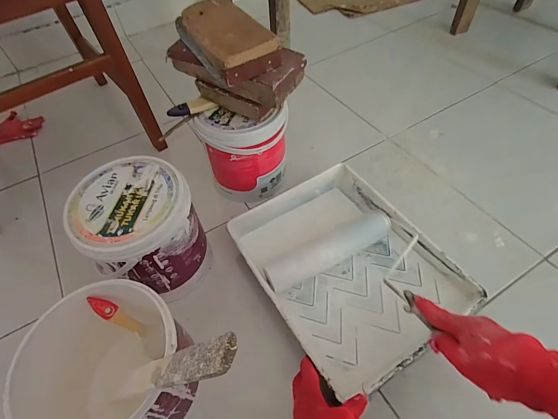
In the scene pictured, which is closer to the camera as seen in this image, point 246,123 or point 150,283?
point 150,283

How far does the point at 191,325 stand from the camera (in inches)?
22.75

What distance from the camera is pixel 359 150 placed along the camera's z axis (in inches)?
30.81

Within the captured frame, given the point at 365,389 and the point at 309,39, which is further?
the point at 309,39

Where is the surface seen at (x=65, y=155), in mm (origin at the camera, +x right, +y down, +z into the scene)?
(-599, -150, 859)

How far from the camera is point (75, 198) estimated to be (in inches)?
18.12

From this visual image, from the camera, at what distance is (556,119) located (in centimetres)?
85.1

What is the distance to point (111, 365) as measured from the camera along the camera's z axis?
49.6cm

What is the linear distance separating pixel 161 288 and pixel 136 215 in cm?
14.6

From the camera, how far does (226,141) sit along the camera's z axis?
558mm

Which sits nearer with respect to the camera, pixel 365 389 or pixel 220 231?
pixel 365 389

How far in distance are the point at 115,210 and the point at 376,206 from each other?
1.503ft

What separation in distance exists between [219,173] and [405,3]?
1113mm

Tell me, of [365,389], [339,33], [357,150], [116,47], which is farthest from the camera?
[339,33]

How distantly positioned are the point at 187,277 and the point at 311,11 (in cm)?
117.5

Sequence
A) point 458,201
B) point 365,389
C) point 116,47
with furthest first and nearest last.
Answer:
1. point 458,201
2. point 116,47
3. point 365,389

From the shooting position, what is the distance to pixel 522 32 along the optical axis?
1087 mm

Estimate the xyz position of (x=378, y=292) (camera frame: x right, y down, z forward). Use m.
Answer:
(0.166, 0.138, 0.538)

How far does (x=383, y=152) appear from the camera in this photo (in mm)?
781

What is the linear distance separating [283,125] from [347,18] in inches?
34.89

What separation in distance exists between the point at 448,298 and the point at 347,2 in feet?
3.89

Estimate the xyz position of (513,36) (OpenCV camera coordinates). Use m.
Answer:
(0.778, -0.575, 1.086)

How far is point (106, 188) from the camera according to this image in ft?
1.54
